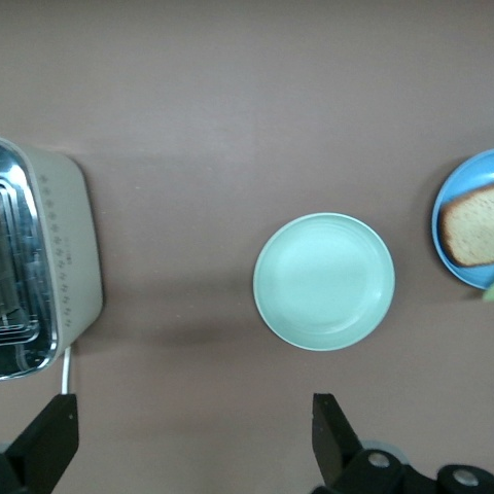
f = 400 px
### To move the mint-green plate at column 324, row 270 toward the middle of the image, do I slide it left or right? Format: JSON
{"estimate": "left"}

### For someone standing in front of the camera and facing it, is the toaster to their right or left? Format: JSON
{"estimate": "right"}

